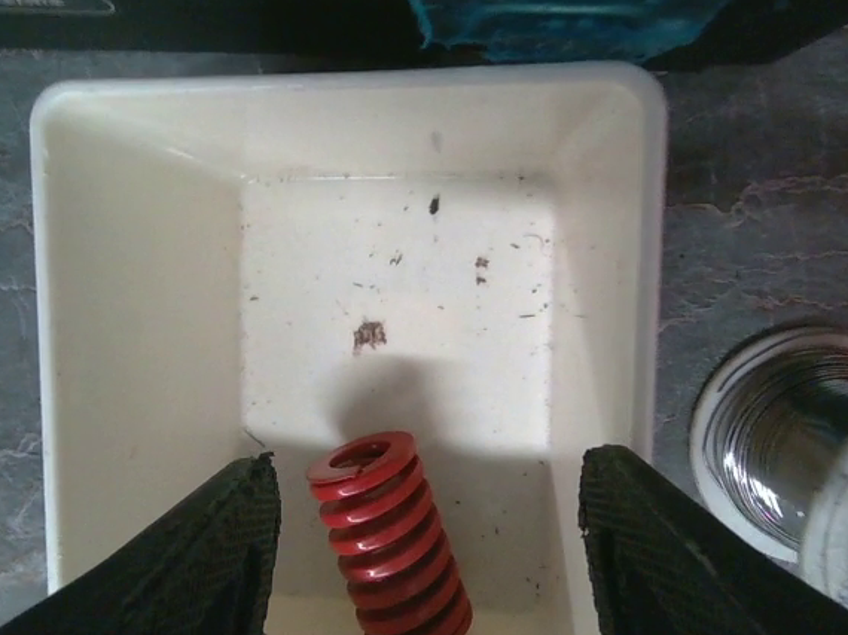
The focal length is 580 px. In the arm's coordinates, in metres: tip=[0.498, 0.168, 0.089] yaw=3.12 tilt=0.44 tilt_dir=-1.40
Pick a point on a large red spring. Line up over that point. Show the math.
Large red spring: pixel (369, 485)
Where the gripper would land: (440, 388)
Error right in the image ≈ -0.016 m
Error up in the image ≈ -0.017 m
Image right, in the arm's axes = (cos(yaw), sin(yaw)) = (cos(3.12), sin(3.12)) = (-1.000, 0.022)
Image up, in the arm's axes = (-sin(yaw), cos(yaw)) = (-0.022, -1.000)
Move = error right × image right + error up × image up = -0.016 × (-1.000, 0.022) + (-0.017) × (-0.022, -1.000) = (0.016, 0.017) m
New position = tip + move = (0.498, 0.168) + (0.016, 0.017) = (0.514, 0.185) m
Length of the move = √(0.016² + 0.017²) = 0.023 m
Lined up before moving (within 0.02 m)? 0.023 ≥ 0.02, so no
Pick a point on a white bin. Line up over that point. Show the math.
White bin: pixel (229, 222)
Where the gripper would land: (440, 388)
Error right in the image ≈ -0.060 m
Error up in the image ≈ 0.048 m
Image right, in the arm's axes = (cos(yaw), sin(yaw)) = (cos(3.12), sin(3.12)) = (-1.000, 0.022)
Image up, in the arm's axes = (-sin(yaw), cos(yaw)) = (-0.022, -1.000)
Move = error right × image right + error up × image up = -0.060 × (-1.000, 0.022) + 0.048 × (-0.022, -1.000) = (0.059, -0.049) m
New position = tip + move = (0.498, 0.168) + (0.059, -0.049) = (0.557, 0.119) m
Length of the move = √(0.059² + (-0.049)²) = 0.077 m
Lined up before moving (within 0.02 m)? 0.077 ≥ 0.02, so no
